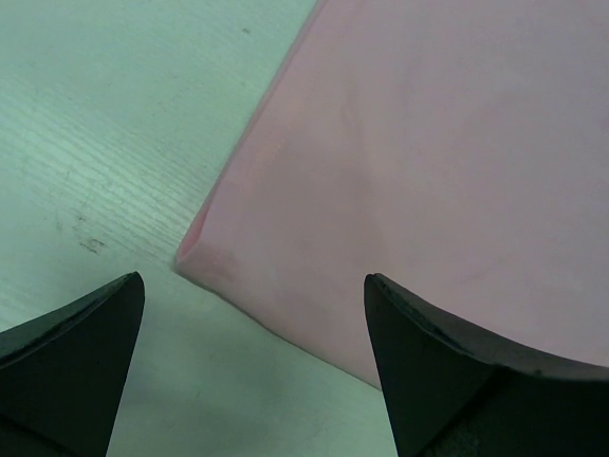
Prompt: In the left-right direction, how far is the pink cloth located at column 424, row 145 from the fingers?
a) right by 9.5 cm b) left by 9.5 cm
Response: a

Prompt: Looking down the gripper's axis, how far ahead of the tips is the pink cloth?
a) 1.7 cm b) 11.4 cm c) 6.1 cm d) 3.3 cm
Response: b

